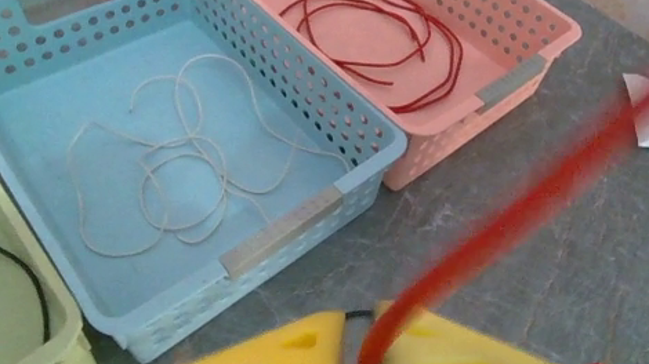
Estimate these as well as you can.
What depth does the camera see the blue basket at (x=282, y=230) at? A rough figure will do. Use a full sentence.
The camera is separated from the blue basket at (x=282, y=230) by 30 cm.

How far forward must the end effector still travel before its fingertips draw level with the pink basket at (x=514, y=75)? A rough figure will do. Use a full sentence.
The along-axis distance from the fingertips to the pink basket at (x=514, y=75) works out to 31 cm.

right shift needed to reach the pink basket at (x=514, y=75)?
yep

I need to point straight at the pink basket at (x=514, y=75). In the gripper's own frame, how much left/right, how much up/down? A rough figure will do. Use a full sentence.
The alignment correction needed for the pink basket at (x=514, y=75) in the gripper's own frame is 11 cm to the right and 7 cm down.

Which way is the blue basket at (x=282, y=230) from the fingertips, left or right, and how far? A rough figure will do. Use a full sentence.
Laterally, the blue basket at (x=282, y=230) lies away from the gripper tips by 4 cm to the left.

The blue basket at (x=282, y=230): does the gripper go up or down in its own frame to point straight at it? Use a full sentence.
In the end effector's frame, pointing straight at the blue basket at (x=282, y=230) requires the gripper to move down.

